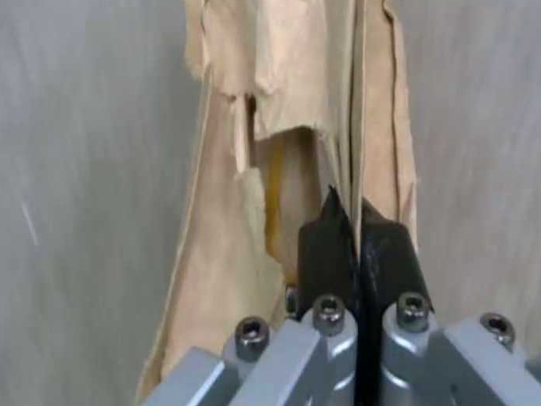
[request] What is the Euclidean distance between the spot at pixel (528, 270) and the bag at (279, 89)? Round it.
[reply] About 20 centimeters.
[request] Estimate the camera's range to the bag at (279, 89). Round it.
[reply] About 14 centimeters.
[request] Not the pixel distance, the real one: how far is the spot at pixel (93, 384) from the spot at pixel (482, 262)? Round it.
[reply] About 23 centimeters.
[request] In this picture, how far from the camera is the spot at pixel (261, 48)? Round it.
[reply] About 14 centimeters.
